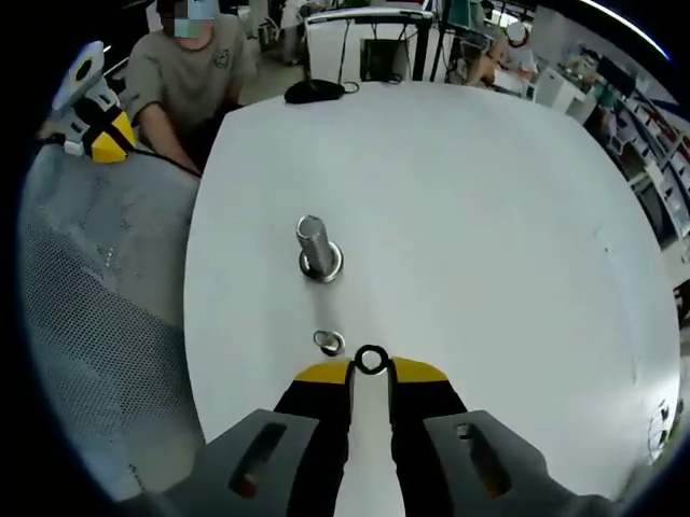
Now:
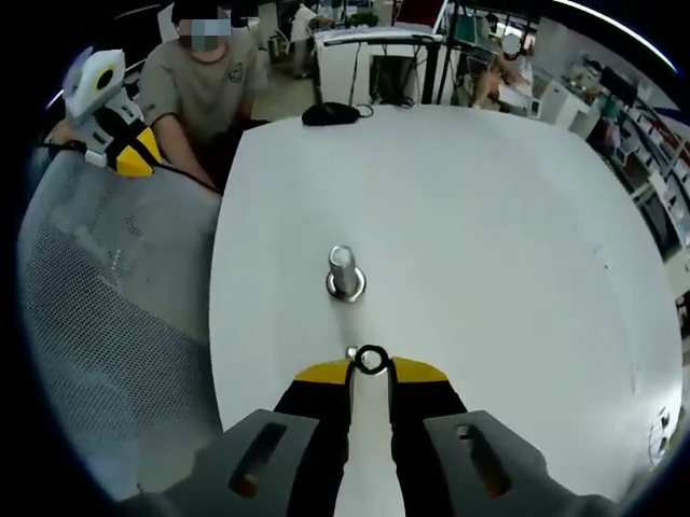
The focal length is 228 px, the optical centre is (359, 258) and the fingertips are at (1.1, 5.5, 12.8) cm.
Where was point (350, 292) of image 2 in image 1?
[326, 270]
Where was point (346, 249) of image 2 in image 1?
[316, 220]
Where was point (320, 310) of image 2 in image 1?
[293, 292]
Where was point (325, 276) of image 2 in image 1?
[298, 255]
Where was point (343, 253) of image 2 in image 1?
[312, 224]
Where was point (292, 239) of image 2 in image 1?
[268, 218]
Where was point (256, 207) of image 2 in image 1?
[233, 187]
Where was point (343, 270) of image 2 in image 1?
[315, 245]
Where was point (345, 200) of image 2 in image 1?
[325, 176]
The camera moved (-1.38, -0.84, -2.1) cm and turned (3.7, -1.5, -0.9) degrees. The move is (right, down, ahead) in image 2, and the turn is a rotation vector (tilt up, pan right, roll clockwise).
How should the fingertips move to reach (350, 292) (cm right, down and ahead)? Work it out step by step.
Same point in image 1: (326, 270)
Lens distortion: small
Without the rotation = (326, 270) rotated by (-3.7, 1.5, 0.9) degrees = (332, 284)
Parallax in x = 332 - 350 = -18 px
Pixels from centre = 332 - 359 = -27 px
Depth = (focal length * move right - pixels from centre * move ahead) / parallax = (228 * (-1.38) - (-27) * (-2.1)) / (-18) = (-314.64 - 56.7) / (-18) = -371.34 / (-18) = 20.6 cm
Right of the camera = (x - centre x) * depth / focal length = (350 - 359) * 20.6 / 228 = -0.8 cm
Down from the camera = (y - centre y) * depth / focal length = (292 - 258) * 20.6 / 228 = 3.1 cm
From the fingertips = (right, down, depth) - fingertips = (-0.8, 3.1, 20.6) - (1.1, 5.5, 12.8) = (-1.9, -2.4, 7.8) cm
If I closed now, would that point be between the fingertips? no
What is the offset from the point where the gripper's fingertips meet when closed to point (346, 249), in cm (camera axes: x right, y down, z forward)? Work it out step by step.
Same point in image 1: (316, 220)
Lens distortion: small
Without the rotation = (316, 220) rotated by (-3.7, 1.5, 0.9) degrees = (323, 235)
Parallax in x = 323 - 346 = -23 px
Pixels from centre = 323 - 359 = -36 px
Depth = (focal length * move right - pixels from centre * move ahead) / parallax = (228 * (-1.38) - (-36) * (-2.1)) / (-23) = (-314.64 - 75.6) / (-23) = -390.24 / (-23) = 17.0 cm
Right of the camera = (x - centre x) * depth / focal length = (346 - 359) * 17.0 / 228 = -1.0 cm
Down from the camera = (y - centre y) * depth / focal length = (249 - 258) * 17.0 / 228 = -0.7 cm
From the fingertips = (right, down, depth) - fingertips = (-1.0, -0.7, 17.0) - (1.1, 5.5, 12.8) = (-2.1, -6.2, 4.2) cm
If I closed now, would that point be between the fingertips? no
